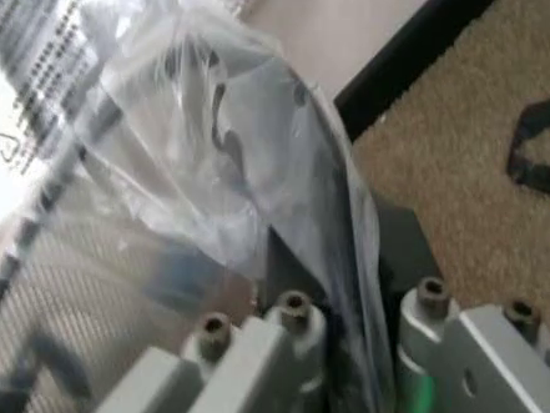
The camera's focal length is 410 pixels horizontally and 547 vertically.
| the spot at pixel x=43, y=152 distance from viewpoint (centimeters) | 30 |
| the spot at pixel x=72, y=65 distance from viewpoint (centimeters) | 28 |
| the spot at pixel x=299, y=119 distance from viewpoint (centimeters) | 12 |
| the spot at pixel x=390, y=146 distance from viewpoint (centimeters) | 41 |
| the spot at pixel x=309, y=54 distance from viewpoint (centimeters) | 38 |
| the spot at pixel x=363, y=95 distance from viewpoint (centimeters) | 41 |
